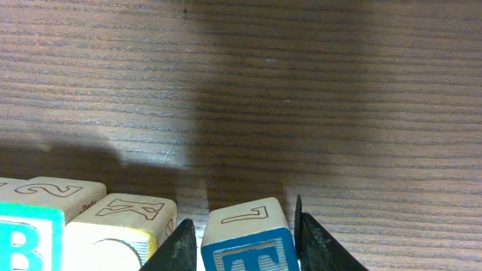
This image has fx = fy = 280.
If the image's left-right axis were kept as is, which side of the block at pixel (248, 249) would the cube at pixel (21, 211) be on: left or right?
(A) left
(B) right
(A) left
For someone facing the camera, would it be right to tell them the cube at pixel (21, 211) is on their left compared to the block at pixel (248, 249)?
(A) no
(B) yes
(A) no
